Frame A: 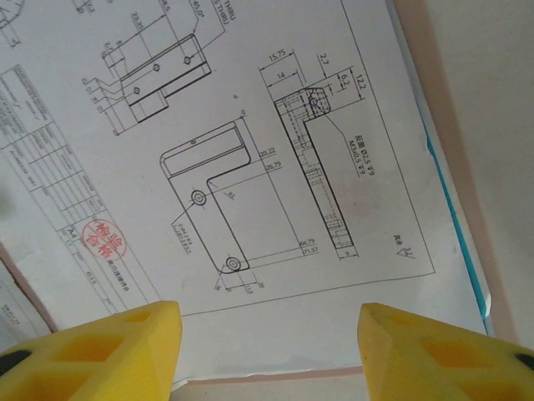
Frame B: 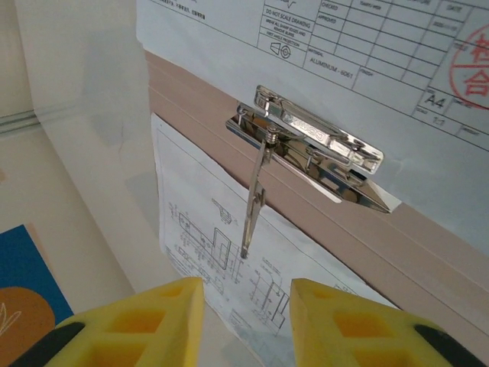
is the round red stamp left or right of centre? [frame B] right
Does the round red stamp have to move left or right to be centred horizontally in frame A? right
